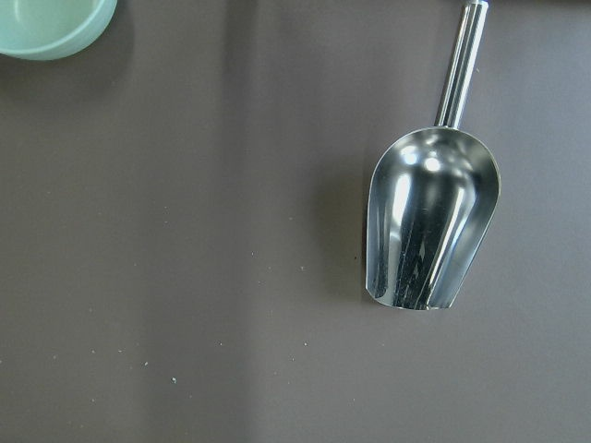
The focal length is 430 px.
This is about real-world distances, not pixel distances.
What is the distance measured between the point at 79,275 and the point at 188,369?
12.1cm

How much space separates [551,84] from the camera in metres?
0.363

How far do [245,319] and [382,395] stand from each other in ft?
0.429

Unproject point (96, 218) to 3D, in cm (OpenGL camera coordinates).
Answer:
(-16.9, 0.2, -36.0)

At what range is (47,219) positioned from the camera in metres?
0.360

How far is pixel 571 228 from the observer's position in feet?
1.178

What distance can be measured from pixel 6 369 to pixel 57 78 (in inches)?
9.82

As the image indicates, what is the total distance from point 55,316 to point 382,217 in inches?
11.16

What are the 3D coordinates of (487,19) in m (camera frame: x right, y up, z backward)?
(0.163, 0.172, -0.365)

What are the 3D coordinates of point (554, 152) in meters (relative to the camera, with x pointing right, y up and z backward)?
(0.218, 0.057, -0.361)

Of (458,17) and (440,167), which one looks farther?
(458,17)

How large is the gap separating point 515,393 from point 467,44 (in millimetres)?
282

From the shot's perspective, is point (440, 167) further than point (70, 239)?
No

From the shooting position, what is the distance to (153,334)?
35.7cm

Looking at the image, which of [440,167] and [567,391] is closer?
[440,167]

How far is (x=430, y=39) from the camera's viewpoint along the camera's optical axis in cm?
36.4

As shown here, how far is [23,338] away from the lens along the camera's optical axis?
357mm

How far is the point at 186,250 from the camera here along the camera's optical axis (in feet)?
1.178

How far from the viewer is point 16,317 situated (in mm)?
358

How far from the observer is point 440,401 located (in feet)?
1.165

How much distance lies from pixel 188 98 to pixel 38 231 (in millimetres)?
170
